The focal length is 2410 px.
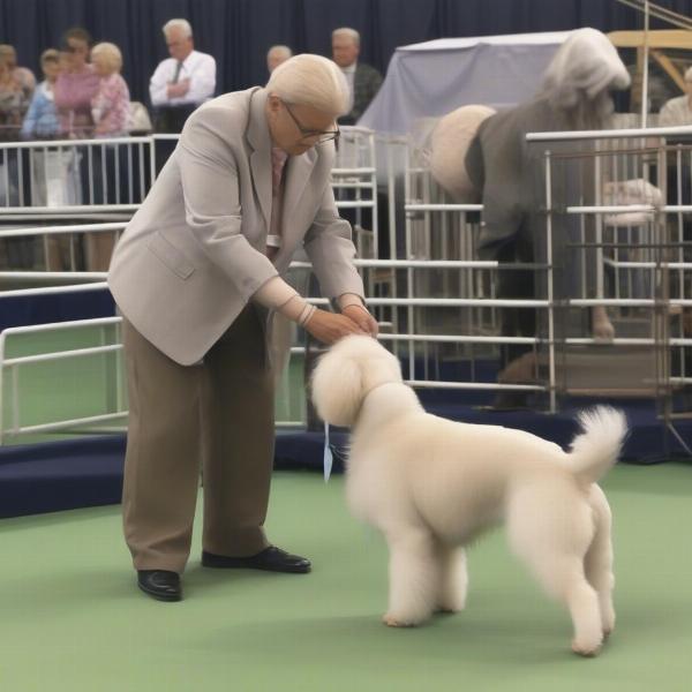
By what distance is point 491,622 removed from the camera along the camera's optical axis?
212 inches

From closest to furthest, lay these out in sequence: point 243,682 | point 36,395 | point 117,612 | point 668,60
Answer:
point 243,682 → point 117,612 → point 36,395 → point 668,60

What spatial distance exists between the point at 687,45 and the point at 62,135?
4.01 metres

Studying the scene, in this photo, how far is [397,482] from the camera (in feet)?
16.9

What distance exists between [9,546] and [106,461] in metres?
1.13

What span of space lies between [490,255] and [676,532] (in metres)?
2.39

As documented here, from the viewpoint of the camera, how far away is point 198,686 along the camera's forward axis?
4714 mm

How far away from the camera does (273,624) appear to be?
5455 millimetres

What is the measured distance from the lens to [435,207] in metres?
9.57

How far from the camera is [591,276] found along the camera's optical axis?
28.7 feet

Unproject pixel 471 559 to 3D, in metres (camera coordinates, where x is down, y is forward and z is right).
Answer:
(0.56, 6.35, 0.33)

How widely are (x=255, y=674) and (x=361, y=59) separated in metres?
16.0

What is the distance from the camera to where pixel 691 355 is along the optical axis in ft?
28.8

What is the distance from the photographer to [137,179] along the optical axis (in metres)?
15.0

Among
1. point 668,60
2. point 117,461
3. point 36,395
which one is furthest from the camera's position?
point 668,60

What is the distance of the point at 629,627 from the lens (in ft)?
17.2

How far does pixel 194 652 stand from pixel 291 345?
334 centimetres

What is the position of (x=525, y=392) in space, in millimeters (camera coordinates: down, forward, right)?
(173, 8941, 666)

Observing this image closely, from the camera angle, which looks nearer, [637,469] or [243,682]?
[243,682]

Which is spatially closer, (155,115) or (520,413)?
(520,413)

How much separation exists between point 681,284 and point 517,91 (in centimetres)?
349

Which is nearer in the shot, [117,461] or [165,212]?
[165,212]

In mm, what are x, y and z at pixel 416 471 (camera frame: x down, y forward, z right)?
(265, 5102, 150)
